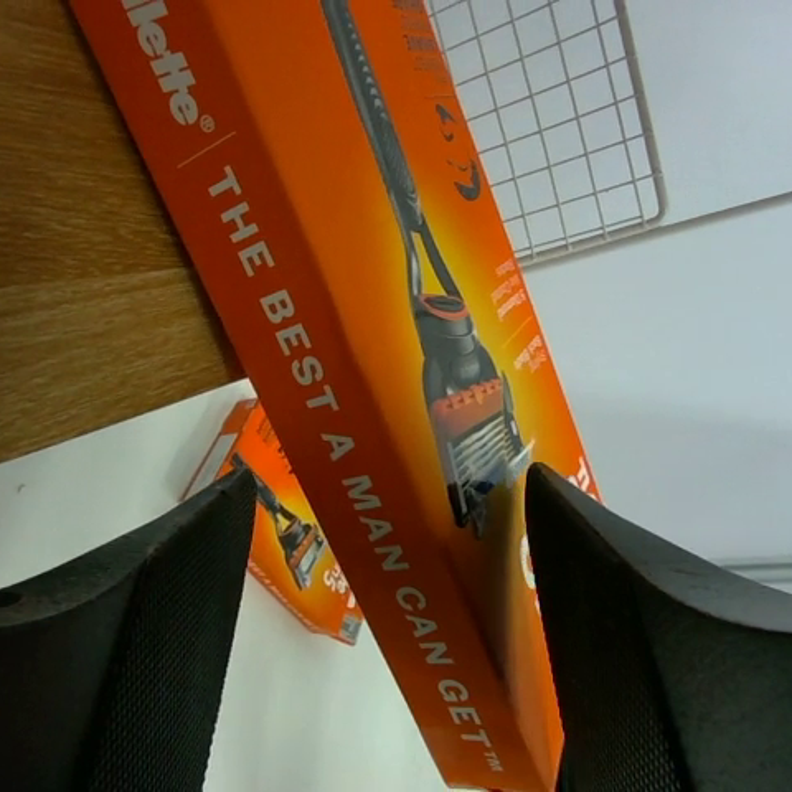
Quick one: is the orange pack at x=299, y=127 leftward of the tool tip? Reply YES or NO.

YES.

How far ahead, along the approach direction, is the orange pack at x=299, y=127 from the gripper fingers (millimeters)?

24

